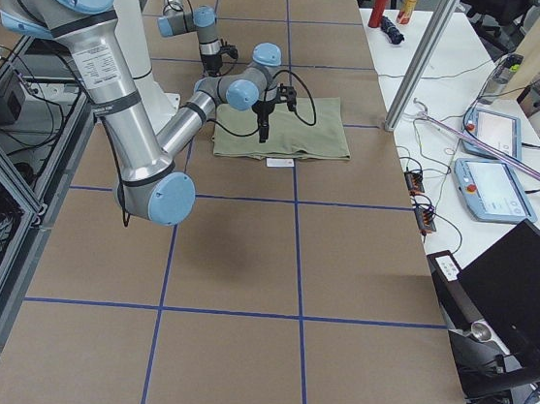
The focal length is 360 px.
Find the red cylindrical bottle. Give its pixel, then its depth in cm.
(380, 4), 197.4 cm
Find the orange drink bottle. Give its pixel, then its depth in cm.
(408, 6), 203.8 cm
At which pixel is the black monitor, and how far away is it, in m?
(494, 298), 0.903 m
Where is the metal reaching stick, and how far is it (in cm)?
(439, 126), 160.5 cm
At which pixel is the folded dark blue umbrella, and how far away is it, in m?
(387, 25), 2.041 m
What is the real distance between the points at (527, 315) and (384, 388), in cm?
37.2
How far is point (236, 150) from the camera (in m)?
1.360
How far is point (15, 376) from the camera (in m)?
0.917
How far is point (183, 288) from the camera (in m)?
1.057
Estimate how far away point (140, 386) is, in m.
0.908
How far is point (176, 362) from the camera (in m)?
0.938
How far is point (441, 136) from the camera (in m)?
1.574
